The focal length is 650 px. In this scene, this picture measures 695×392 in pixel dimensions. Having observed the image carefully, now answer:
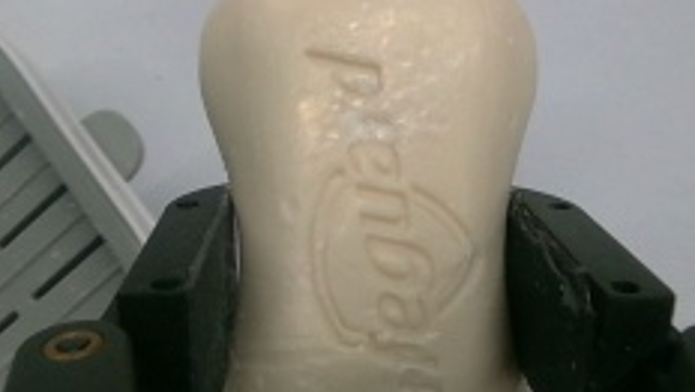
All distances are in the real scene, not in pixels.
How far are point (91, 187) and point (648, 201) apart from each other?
16.5 centimetres

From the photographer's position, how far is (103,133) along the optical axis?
15.5 centimetres

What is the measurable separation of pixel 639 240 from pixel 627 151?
0.095ft

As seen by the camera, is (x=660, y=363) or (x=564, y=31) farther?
(x=564, y=31)

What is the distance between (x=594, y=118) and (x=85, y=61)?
0.163 m

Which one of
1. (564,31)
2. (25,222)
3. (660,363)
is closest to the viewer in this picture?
(660,363)

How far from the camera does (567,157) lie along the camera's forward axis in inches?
8.26

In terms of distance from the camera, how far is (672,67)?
0.219 metres

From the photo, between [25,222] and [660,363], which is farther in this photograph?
[25,222]

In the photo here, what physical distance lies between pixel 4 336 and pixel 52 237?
0.028 meters

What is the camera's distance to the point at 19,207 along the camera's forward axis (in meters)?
0.159

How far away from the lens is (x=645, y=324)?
0.243 ft

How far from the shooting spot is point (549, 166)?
209 millimetres

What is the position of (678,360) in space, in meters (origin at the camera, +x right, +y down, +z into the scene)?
(0.037, 0.019, 0.073)

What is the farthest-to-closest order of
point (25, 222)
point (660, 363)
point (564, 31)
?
point (564, 31) → point (25, 222) → point (660, 363)

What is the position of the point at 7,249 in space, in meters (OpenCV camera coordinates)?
(-0.085, 0.013, 0.158)

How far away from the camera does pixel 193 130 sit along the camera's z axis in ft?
0.670

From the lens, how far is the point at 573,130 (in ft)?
0.696

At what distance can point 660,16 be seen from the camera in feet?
0.730

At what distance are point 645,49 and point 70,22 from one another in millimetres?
186

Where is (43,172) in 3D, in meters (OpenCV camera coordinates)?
(-0.075, -0.006, 0.158)
